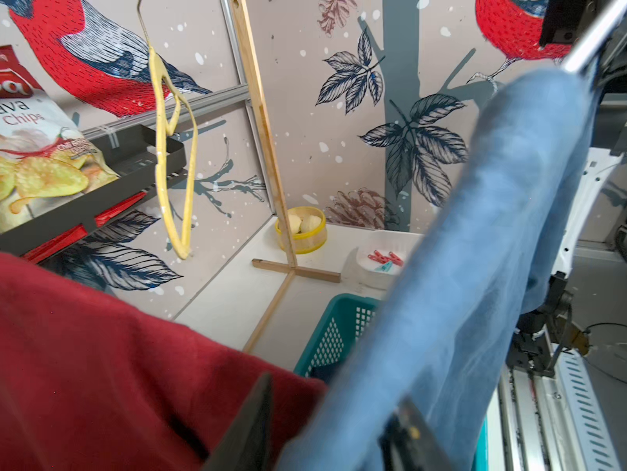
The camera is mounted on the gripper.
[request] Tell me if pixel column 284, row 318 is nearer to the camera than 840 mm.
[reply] yes
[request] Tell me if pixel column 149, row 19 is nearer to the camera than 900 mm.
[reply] yes
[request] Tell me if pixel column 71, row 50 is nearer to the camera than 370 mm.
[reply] no
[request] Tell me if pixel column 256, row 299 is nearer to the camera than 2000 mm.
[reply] yes
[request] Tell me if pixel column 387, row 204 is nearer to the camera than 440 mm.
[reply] no
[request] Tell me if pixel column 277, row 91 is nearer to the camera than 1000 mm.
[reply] yes
